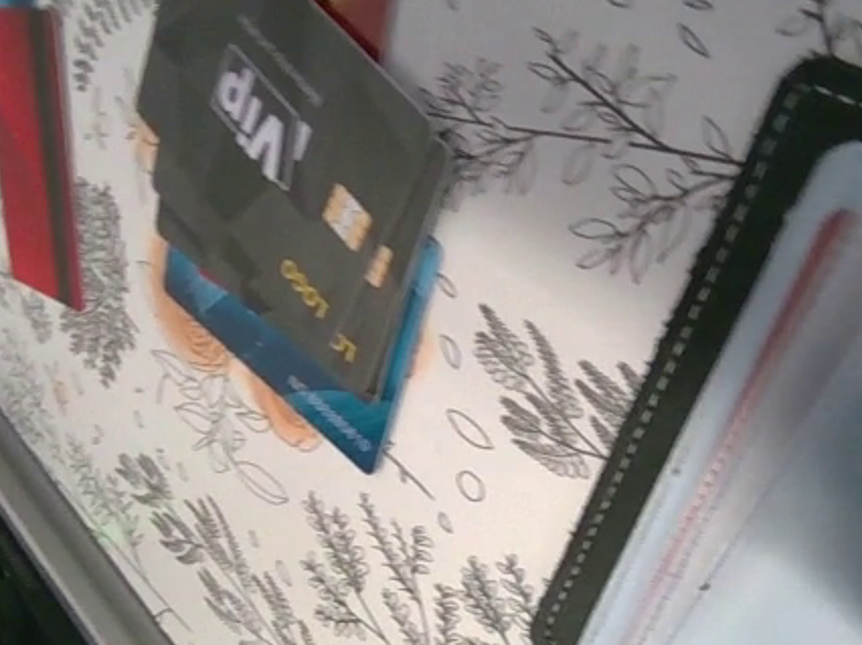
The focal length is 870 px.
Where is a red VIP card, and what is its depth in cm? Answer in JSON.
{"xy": [19, 29], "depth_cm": 25.0}
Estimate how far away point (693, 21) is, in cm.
11.5
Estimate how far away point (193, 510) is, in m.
0.248
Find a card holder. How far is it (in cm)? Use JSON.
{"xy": [840, 106], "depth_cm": 10.2}
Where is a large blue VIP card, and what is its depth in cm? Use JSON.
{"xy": [351, 419], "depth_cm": 18.5}
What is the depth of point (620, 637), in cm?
13.7
